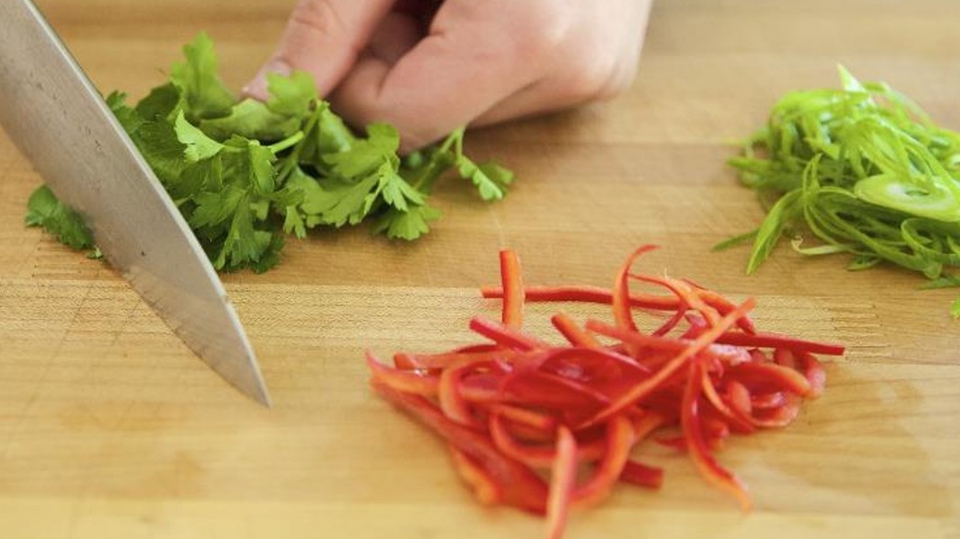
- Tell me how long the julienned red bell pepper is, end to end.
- Roughly 0.120 m.
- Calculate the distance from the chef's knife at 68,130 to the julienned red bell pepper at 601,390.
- Around 0.176 m.
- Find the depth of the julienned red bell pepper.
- 0.544 m from the camera.
